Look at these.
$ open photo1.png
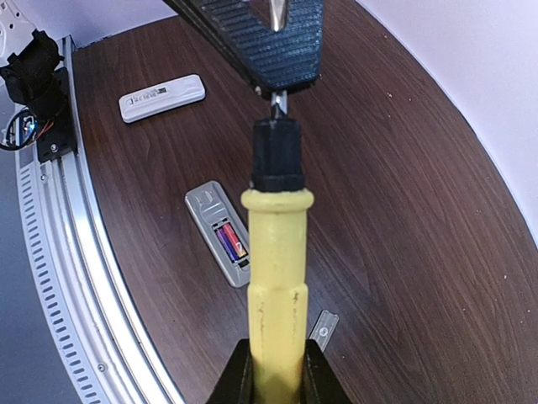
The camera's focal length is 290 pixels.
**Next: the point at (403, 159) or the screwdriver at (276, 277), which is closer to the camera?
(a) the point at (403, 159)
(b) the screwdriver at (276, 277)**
b

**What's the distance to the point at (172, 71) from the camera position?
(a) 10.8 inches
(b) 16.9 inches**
b

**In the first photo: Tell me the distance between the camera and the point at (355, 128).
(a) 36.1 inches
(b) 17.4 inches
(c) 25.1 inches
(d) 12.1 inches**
b

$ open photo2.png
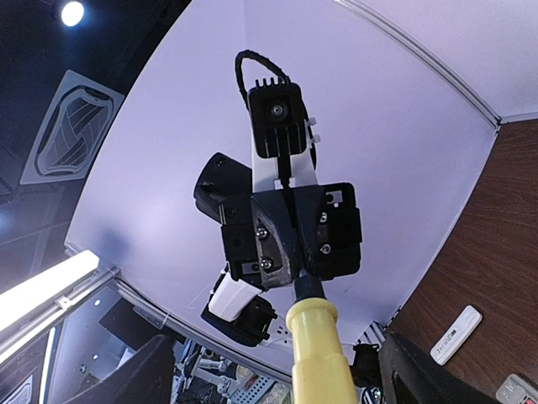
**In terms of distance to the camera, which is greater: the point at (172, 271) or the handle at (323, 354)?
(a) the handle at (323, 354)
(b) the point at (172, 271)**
b

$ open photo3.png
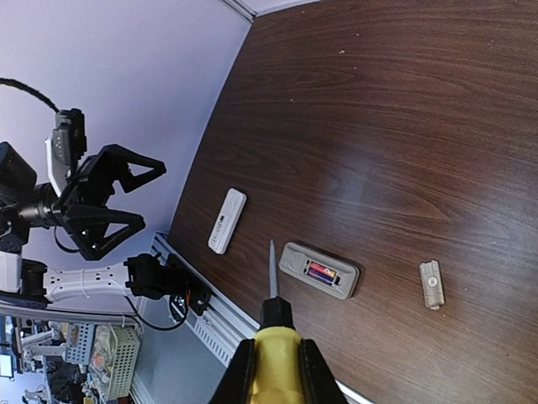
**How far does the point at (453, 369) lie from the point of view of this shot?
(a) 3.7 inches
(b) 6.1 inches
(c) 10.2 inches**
c

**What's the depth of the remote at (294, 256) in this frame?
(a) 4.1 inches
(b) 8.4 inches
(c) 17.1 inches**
c

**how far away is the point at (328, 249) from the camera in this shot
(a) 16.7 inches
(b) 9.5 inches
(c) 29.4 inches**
a

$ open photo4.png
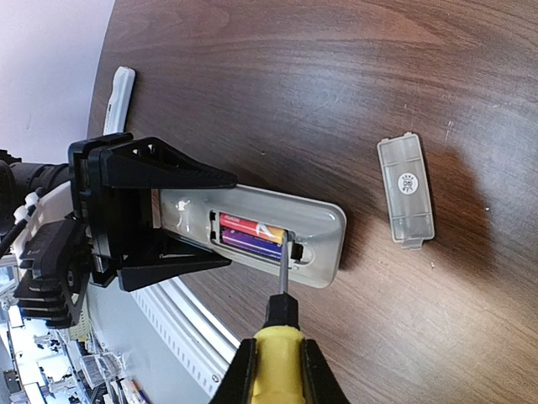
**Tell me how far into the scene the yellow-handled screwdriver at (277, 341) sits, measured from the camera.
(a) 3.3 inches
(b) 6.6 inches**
a

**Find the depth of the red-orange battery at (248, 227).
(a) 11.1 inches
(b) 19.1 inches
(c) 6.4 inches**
c

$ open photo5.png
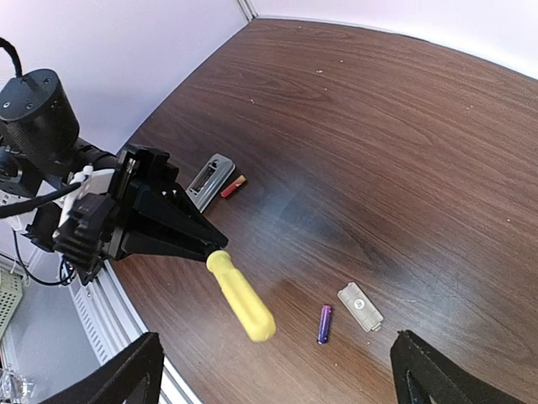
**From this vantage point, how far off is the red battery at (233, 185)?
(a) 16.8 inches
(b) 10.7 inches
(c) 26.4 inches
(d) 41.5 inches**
a

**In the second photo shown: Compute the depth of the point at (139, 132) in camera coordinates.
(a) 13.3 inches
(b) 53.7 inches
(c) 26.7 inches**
c

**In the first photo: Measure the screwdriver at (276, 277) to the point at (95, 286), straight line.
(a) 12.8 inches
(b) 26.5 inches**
a

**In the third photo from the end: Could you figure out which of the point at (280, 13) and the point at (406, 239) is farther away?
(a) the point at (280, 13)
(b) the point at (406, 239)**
a

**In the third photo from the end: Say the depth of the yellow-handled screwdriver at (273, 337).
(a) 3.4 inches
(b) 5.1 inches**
a

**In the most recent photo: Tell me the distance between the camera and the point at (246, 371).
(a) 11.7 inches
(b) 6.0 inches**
a

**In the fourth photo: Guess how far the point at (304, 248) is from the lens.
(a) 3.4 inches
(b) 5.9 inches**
b

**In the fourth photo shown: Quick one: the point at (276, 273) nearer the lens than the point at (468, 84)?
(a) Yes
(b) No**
b

